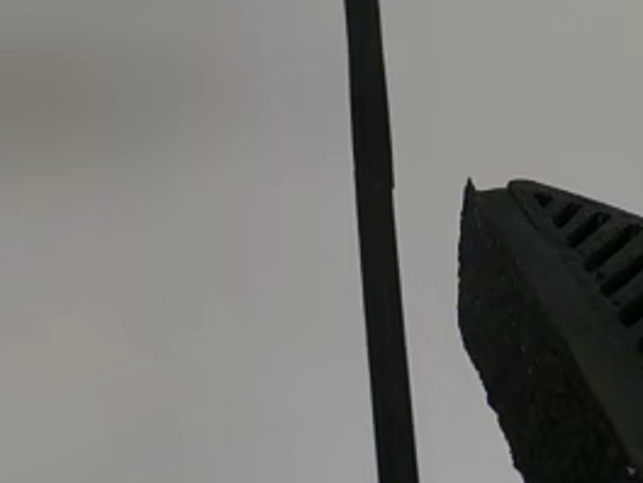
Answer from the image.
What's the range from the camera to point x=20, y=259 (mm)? 437 millimetres.
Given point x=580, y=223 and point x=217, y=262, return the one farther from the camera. Point x=217, y=262.
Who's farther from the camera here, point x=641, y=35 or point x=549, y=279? Point x=641, y=35.
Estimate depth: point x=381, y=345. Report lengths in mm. 451 millimetres.
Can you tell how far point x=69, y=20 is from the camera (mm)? 483 millimetres.
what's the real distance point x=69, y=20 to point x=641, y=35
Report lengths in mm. 309 millimetres.
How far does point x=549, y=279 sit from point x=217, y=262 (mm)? 361 millimetres.
